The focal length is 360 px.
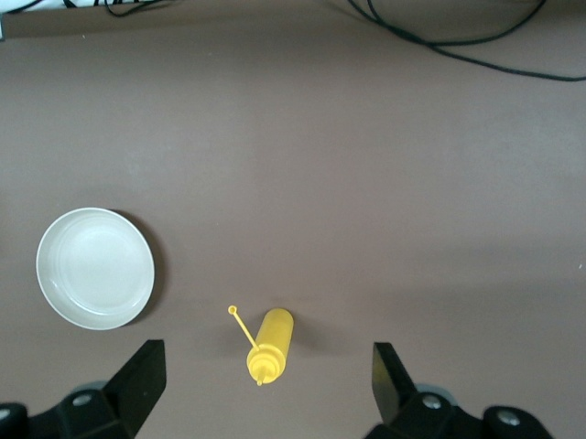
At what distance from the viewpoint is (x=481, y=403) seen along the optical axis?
1.810ft

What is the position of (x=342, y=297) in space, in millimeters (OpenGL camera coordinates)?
(74, -119, -553)

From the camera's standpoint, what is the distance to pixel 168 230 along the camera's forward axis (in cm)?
56.8

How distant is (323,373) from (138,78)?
55.2 centimetres

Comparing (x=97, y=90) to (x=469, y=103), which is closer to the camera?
(x=469, y=103)

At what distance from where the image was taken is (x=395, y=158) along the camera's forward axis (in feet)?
1.728

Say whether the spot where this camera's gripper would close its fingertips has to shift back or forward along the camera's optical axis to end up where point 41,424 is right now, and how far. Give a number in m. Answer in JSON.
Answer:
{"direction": "back", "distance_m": 0.062}

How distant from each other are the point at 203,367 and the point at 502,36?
0.681 m

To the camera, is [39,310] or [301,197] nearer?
[301,197]

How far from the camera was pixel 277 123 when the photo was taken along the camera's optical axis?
537mm

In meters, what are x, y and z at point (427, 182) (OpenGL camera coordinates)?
(0.196, 0.058, -0.526)

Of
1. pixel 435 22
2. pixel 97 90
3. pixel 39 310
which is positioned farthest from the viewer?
pixel 39 310

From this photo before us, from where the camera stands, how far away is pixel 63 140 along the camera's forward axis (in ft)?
1.868

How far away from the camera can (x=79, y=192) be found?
0.575 meters

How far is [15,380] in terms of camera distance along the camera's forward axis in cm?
61.9

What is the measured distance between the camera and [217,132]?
1.792 feet

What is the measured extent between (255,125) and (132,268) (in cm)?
30.3

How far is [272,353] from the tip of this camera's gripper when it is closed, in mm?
279

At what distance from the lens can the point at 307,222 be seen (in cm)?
54.7

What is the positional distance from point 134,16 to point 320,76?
0.999ft

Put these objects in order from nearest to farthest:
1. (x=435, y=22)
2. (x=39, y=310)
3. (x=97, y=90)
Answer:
(x=435, y=22)
(x=97, y=90)
(x=39, y=310)

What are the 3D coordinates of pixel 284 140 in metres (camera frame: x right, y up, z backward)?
(-0.017, 0.123, -0.538)

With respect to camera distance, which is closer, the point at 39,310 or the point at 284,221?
the point at 284,221

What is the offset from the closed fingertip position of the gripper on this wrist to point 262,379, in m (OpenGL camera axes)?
(-0.028, -0.123, -0.244)

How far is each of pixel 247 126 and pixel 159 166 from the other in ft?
0.507

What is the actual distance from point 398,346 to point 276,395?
0.216m

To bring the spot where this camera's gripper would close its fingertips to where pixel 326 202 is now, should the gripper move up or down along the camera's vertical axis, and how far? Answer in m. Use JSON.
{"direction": "up", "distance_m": 0.088}
